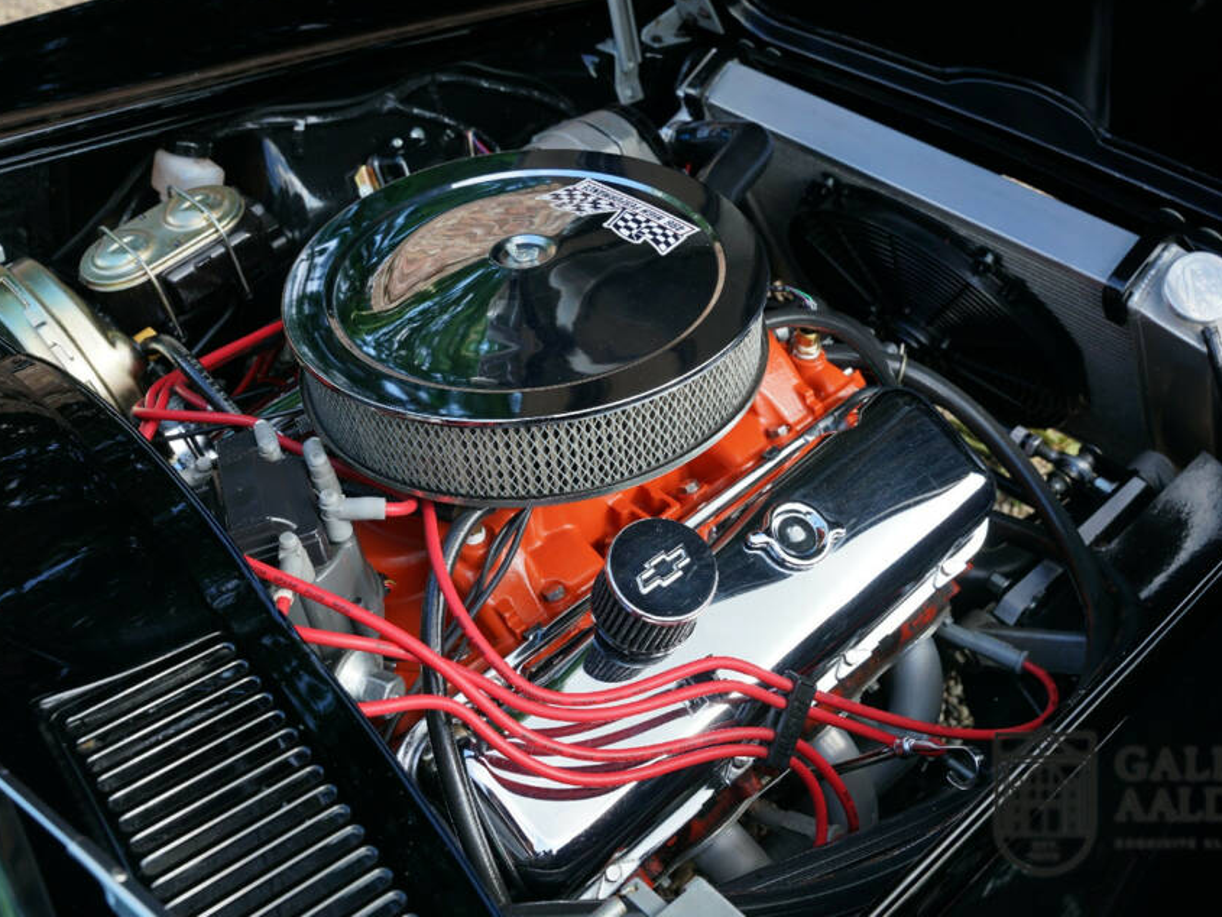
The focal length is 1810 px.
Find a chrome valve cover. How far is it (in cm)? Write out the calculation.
Position in the image: (772, 616)
Opposite edges: (517, 859), (959, 443)
Apparent span = √((959 − 517)² + (859 − 443)²) = 607 px
Real span ≈ 43.9 cm
Depth = focal length × real span / apparent span = 1810 × 43.9 / 607 = 130.9 cm
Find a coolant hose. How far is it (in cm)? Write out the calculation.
Position in the image: (1075, 551)
Opposite edges: (803, 308), (1135, 624)
Apparent span = √((1135 − 803)² + (624 − 308)²) = 458 px
Real span ≈ 36.9 cm
Depth = focal length × real span / apparent span = 1810 × 36.9 / 458 = 145.8 cm
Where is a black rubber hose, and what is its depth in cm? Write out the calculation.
Position in the image: (444, 735)
Opposite edges: (456, 521), (496, 906)
Apparent span = √((496 − 456)² + (906 − 521)²) = 387 px
Real span ≈ 24.9 cm
Depth = focal length × real span / apparent span = 1810 × 24.9 / 387 = 116.5 cm
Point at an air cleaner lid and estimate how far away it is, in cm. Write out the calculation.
Position in the image: (527, 303)
Opposite edges: (288, 329), (765, 281)
Apparent span = √((765 − 288)² + (329 − 281)²) = 479 px
Real span ≈ 34.5 cm
Depth = focal length × real span / apparent span = 1810 × 34.5 / 479 = 130.4 cm
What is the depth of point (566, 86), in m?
1.842
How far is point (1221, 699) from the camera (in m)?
1.108
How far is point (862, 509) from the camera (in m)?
1.340
